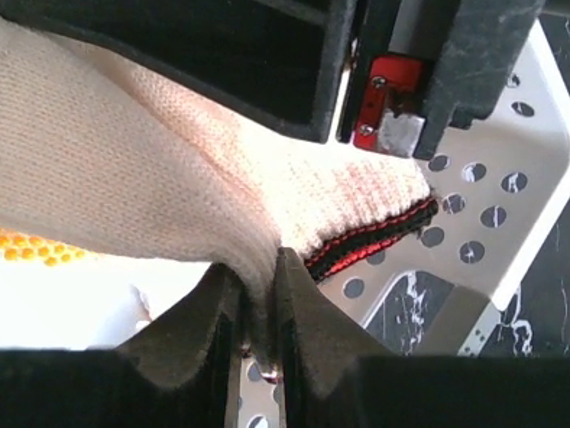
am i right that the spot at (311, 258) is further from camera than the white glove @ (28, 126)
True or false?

true

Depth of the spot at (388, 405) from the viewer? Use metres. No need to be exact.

0.03 m

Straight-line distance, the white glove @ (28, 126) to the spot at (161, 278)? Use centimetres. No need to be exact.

9 cm

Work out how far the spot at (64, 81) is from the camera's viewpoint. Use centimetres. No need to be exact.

12 cm

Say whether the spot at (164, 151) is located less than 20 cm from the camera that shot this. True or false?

true

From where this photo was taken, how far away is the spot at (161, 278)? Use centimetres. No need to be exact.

19 cm

